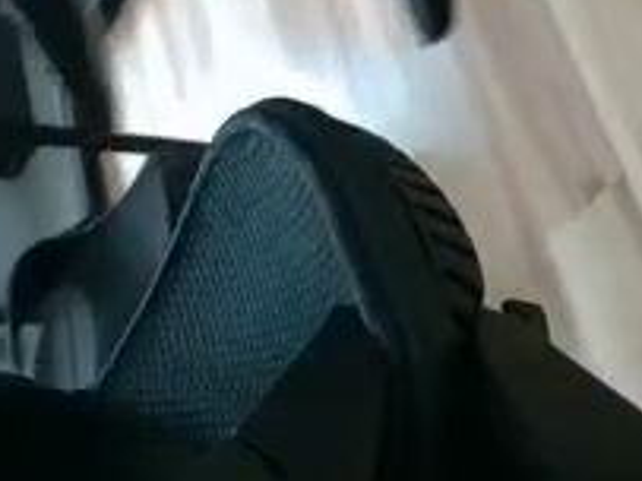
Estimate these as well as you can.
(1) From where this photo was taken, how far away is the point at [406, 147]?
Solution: 45.7cm.
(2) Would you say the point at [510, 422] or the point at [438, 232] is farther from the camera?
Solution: The point at [438, 232].
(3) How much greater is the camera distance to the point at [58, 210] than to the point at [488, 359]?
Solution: 348.9cm.
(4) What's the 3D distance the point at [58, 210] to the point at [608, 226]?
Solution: 337.9cm.
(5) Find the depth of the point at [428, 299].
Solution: 10.1cm.
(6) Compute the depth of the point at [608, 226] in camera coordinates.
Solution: 35.9cm.
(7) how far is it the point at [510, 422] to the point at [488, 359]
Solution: 1.2cm.
